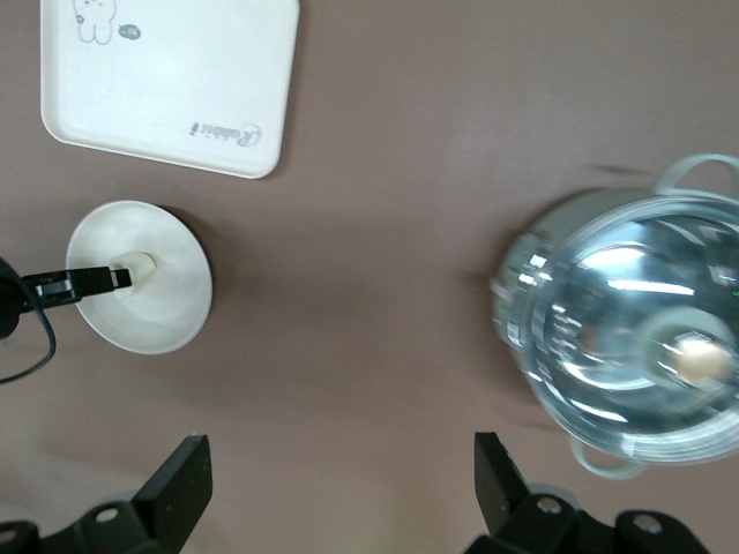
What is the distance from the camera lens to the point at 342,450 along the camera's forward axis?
605mm

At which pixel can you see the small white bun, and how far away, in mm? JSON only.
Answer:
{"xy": [142, 269], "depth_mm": 573}

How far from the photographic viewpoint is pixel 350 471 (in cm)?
61.1

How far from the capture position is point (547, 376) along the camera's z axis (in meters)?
0.42

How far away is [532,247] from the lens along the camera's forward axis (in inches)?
16.93

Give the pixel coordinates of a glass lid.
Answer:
(629,347)

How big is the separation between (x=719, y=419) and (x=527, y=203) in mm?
278

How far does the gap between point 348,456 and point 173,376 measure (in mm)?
265

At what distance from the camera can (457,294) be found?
0.54 meters

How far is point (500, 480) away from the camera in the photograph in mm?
117

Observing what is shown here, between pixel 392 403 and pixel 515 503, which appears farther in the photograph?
pixel 392 403

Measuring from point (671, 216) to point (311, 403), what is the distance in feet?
1.51

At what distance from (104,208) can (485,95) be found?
1.555 feet

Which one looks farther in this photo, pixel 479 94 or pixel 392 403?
pixel 392 403

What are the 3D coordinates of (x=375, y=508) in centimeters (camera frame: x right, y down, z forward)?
(0.5, 31.9, 61.8)

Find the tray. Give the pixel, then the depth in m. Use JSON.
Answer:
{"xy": [163, 94], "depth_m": 0.529}

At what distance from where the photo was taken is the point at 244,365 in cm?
59.7

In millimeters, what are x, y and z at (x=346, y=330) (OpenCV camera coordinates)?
(-32, 65, 566)

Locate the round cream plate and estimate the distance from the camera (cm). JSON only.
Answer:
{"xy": [174, 309], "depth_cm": 58.5}

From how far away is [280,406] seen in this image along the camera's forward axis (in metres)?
0.60

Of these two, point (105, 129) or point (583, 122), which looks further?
point (105, 129)
